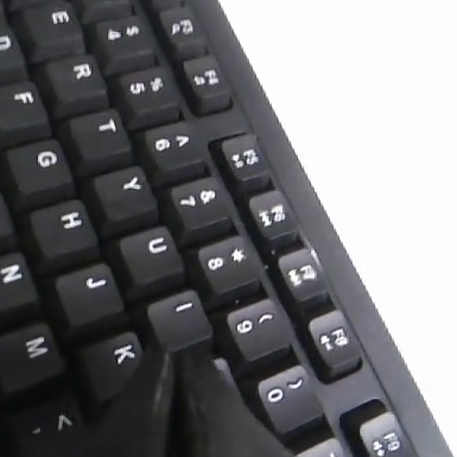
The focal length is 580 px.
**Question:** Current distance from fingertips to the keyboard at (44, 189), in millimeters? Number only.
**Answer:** 71

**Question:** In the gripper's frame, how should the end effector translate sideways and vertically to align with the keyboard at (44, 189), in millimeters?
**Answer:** left by 33, up by 38

